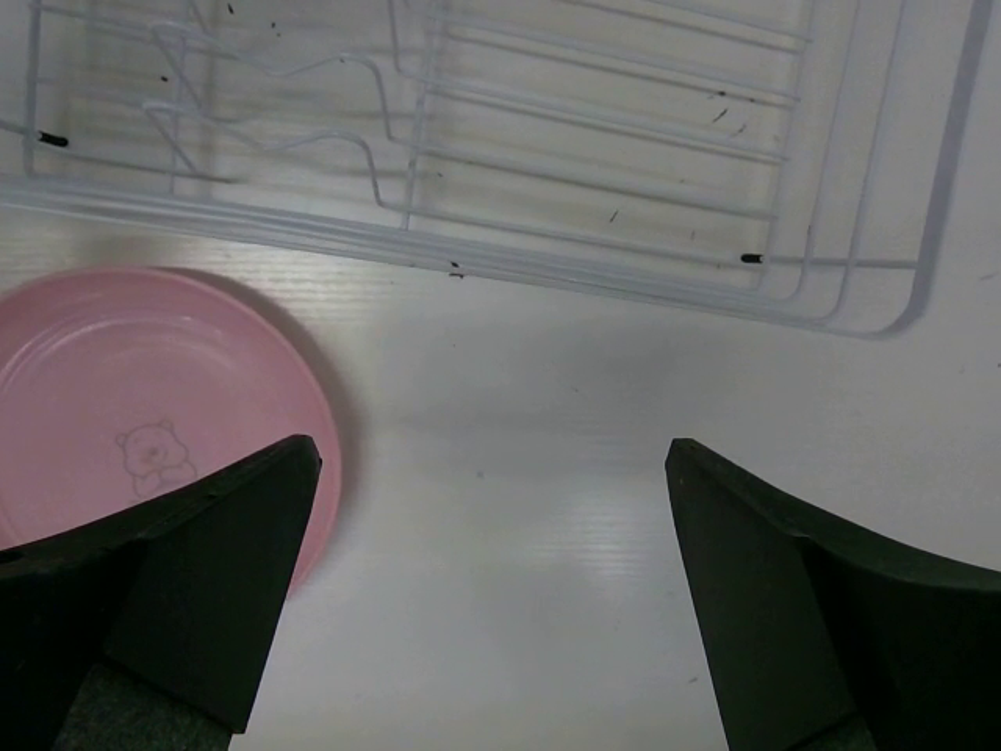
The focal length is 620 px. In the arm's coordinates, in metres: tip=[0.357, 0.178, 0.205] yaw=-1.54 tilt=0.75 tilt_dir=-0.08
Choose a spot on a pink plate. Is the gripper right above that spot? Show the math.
Pink plate: pixel (144, 379)
Where the gripper would land: (471, 363)
Gap right in the picture ≈ -0.167 m
Gap up in the picture ≈ -0.006 m
Picture right, in the arm's axes = (cos(yaw), sin(yaw)) = (cos(-1.54), sin(-1.54)) = (0.031, -1.000)
Picture up, in the arm's axes = (-sin(yaw), cos(yaw)) = (1.000, 0.031)
Move = gap right × picture right + gap up × picture up = -0.167 × (0.031, -1.000) + (-0.006) × (1.000, 0.031) = (-0.011, 0.167) m
New position = tip + move = (0.357, 0.178) + (-0.011, 0.167) = (0.346, 0.345) m
Length of the move = √((-0.011)² + 0.167²) = 0.167 m
Lined up (within 0.02 m)? 0.167 ≥ 0.02, so no
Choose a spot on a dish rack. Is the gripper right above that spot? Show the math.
Dish rack: pixel (739, 157)
Where the gripper would land: (471, 363)
Gap right in the picture ≈ 0.150 m
Gap up in the picture ≈ 0.113 m
Picture right, in the arm's axes = (cos(yaw), sin(yaw)) = (cos(-1.54), sin(-1.54)) = (0.031, -1.000)
Picture up, in the arm's axes = (-sin(yaw), cos(yaw)) = (1.000, 0.031)
Move = gap right × picture right + gap up × picture up = 0.150 × (0.031, -1.000) + 0.113 × (1.000, 0.031) = (0.118, -0.146) m
New position = tip + move = (0.357, 0.178) + (0.118, -0.146) = (0.475, 0.032) m
Length of the move = √(0.118² + (-0.146)²) = 0.188 m
Lined up (within 0.02 m)? 0.188 ≥ 0.02, so no
